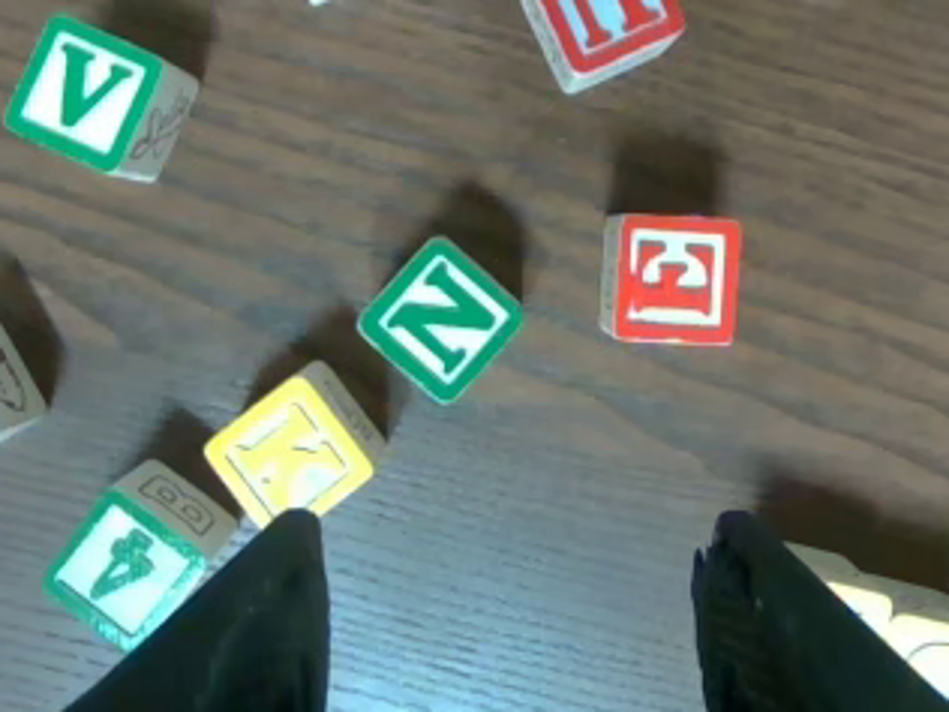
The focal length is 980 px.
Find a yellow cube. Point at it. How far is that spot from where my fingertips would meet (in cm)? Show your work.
Where the fingertips would meet: pixel (495, 568), depth ~ 9.5 cm
Yellow cube: pixel (295, 458), depth ~ 23.0 cm
Forward = object depth - fingertip depth = 23.0 - 9.5 = 13.5 cm
Right of the fingertips ~ -4.9 cm
Down from the fingertips ~ 2.2 cm
Total distance = sqrt(forward**2 + right**2 + down**2) = sqrt(13.5**2 + (-4.9)**2 + 2.2**2) = 14.5 cm
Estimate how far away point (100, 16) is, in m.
0.262
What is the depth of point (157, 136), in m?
0.246
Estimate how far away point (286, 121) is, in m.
0.262
